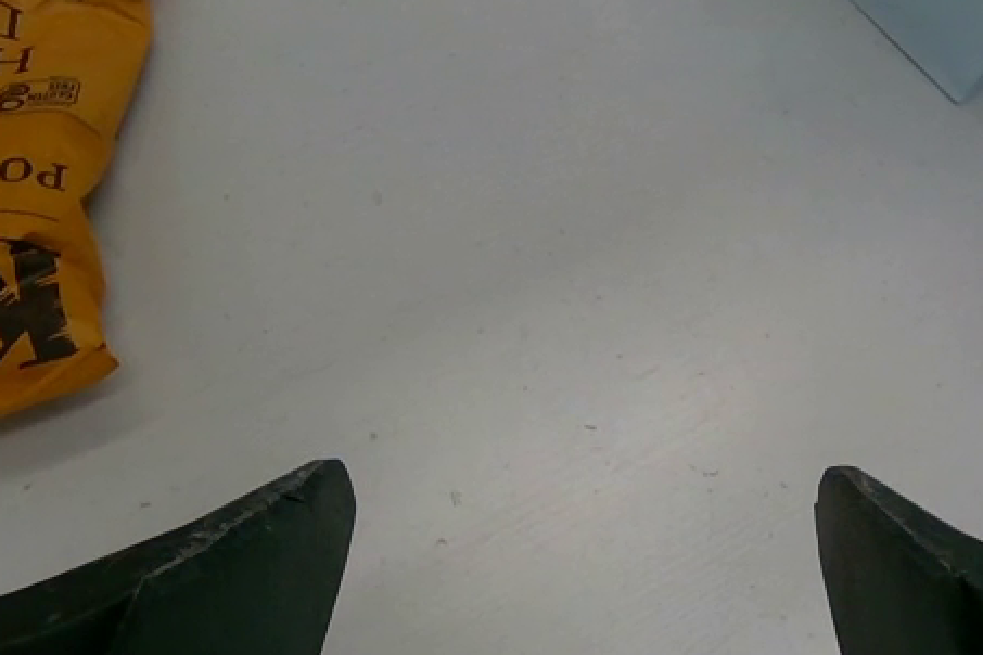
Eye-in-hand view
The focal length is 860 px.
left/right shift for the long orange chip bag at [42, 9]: 253 mm to the left
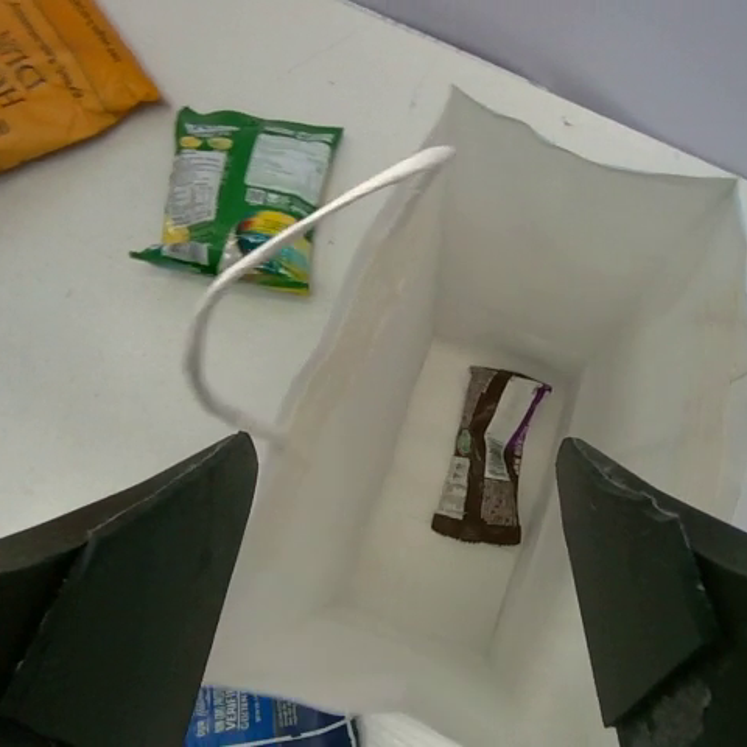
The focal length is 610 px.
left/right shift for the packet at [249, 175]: 135 mm to the left
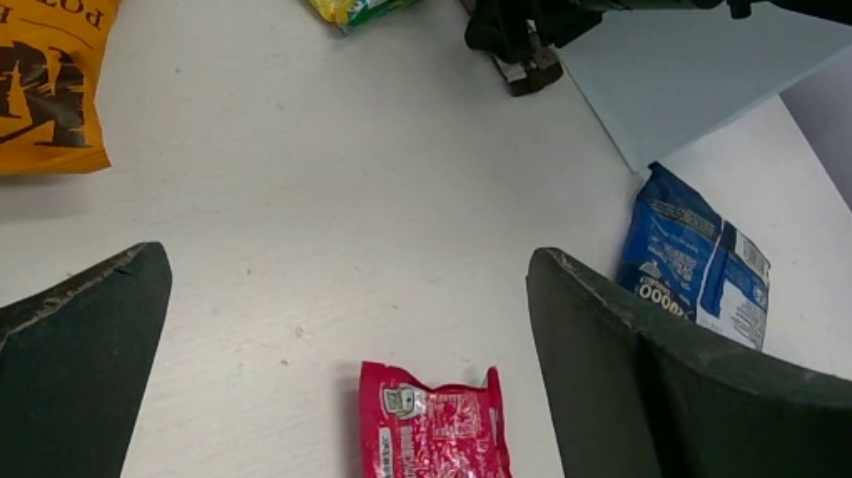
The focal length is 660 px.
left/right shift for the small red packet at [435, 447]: 42 mm to the right
